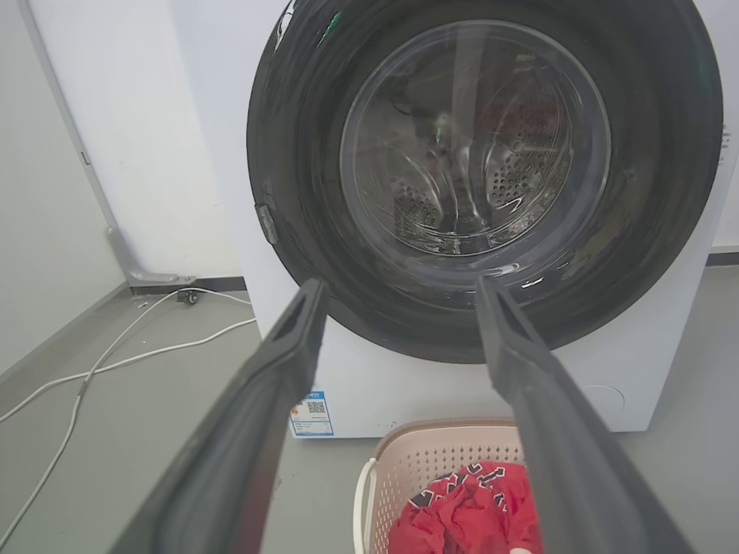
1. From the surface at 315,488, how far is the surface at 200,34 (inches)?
roughly 25.7 in
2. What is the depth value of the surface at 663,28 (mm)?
That's 294 mm.
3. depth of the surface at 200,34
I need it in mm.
I'd estimate 388 mm.
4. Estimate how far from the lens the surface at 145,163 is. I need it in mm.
The camera is 1108 mm from the surface at 145,163.
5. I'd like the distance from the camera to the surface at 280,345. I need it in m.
Estimated at 0.087 m.
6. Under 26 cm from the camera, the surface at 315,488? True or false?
False
